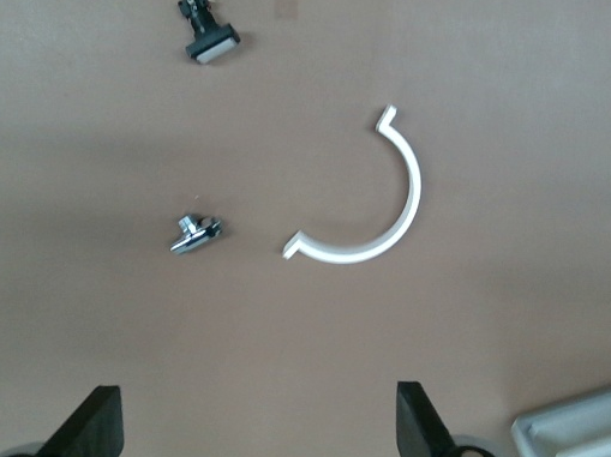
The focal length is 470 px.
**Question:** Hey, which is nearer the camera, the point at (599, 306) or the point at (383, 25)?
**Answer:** The point at (383, 25)

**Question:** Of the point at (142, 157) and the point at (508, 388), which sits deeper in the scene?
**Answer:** The point at (508, 388)

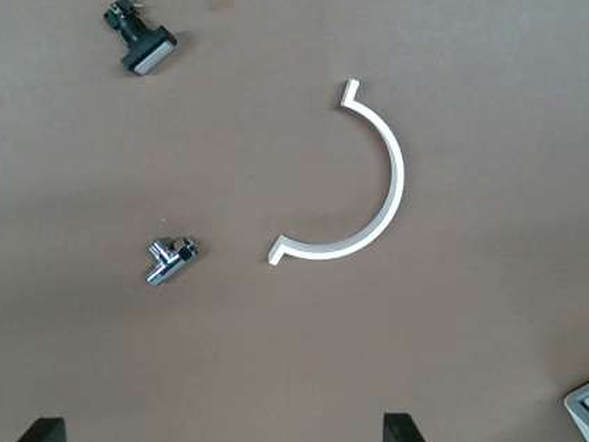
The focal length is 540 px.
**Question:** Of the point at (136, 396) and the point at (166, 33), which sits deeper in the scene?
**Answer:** The point at (136, 396)

